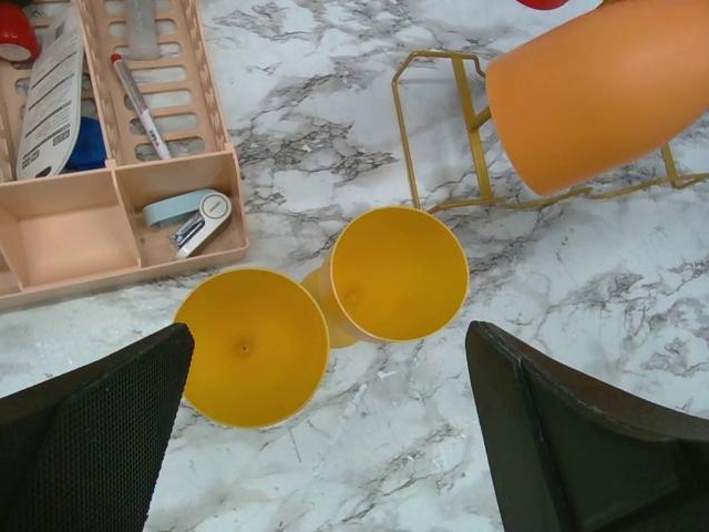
- the spot at 685,425 depth: 70 millimetres
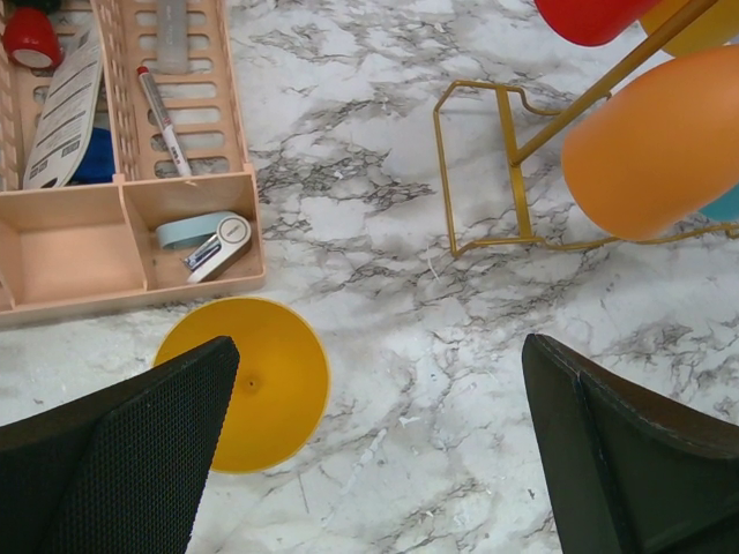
- the spot at 401,151 depth: 474 millimetres
